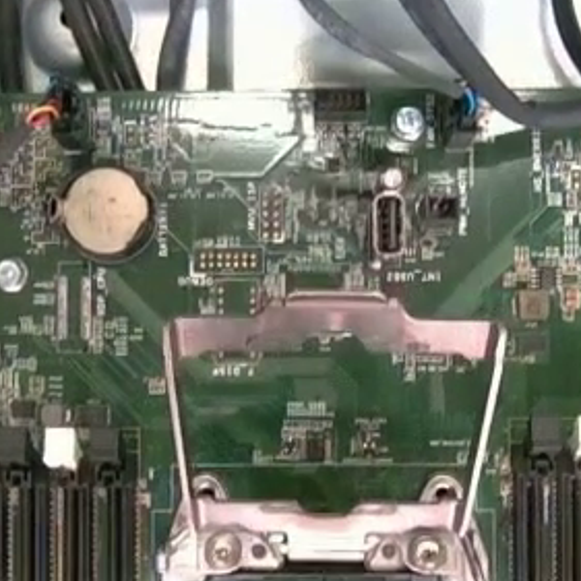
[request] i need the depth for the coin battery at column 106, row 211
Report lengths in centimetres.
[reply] approximately 18.9 cm
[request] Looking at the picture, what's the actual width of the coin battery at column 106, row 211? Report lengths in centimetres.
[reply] approximately 2.4 cm
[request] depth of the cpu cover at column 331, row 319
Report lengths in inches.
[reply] approximately 7.6 in
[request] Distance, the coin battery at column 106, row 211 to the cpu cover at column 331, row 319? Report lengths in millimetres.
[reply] approximately 58 mm
